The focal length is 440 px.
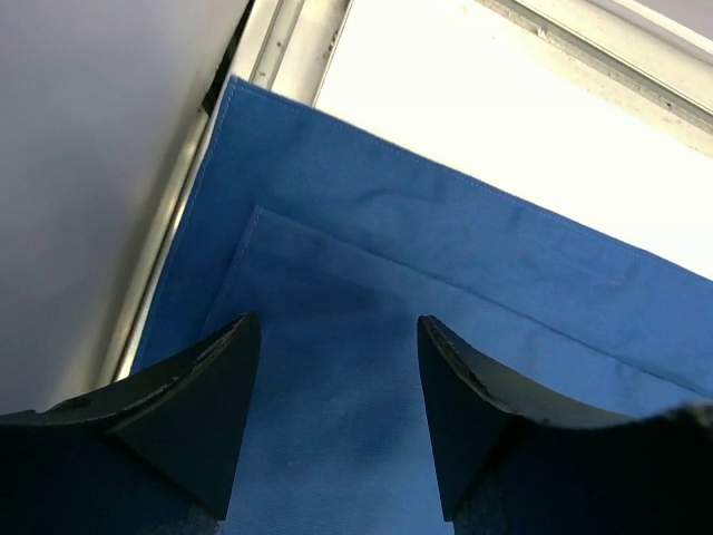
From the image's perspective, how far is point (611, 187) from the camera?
0.182 m

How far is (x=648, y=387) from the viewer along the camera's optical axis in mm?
195

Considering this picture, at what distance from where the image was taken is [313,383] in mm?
165

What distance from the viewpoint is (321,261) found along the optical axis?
0.160 meters

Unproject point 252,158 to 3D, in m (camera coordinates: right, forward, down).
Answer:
(-0.035, 0.151, -0.039)

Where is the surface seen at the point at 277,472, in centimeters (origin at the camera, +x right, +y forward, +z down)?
(-2.9, 16.6, 7.6)

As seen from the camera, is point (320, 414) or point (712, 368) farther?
point (712, 368)

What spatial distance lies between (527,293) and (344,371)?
80 millimetres

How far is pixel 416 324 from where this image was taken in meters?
0.170

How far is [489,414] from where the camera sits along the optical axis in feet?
0.233

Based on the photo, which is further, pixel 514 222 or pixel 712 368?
pixel 712 368

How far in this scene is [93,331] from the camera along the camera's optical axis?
153 millimetres

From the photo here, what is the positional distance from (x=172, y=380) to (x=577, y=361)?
166mm

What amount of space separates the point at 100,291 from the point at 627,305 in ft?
0.690

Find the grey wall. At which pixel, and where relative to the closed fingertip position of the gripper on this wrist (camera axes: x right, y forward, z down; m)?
(89, 167), offset (-0.083, -0.006, -0.052)

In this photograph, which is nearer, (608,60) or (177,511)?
(177,511)

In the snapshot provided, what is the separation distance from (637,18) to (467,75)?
0.082 m

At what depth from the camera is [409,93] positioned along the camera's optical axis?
0.528 ft
